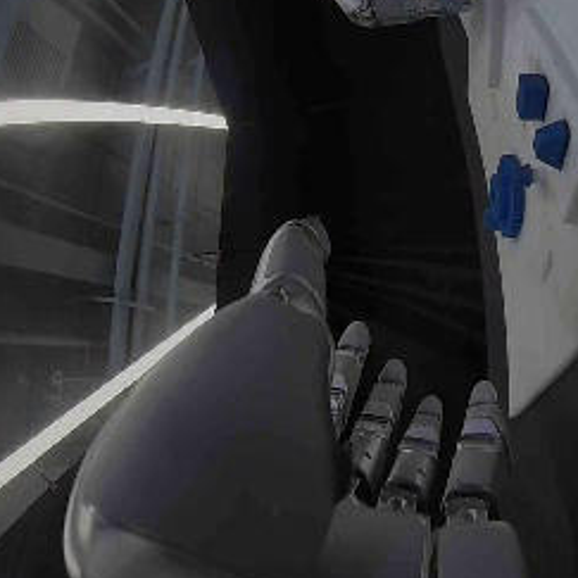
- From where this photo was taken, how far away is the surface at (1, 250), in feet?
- Around 4.9 ft.
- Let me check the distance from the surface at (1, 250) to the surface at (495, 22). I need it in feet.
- Around 7.8 ft.
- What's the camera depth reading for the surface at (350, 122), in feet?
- Around 4.7 ft.
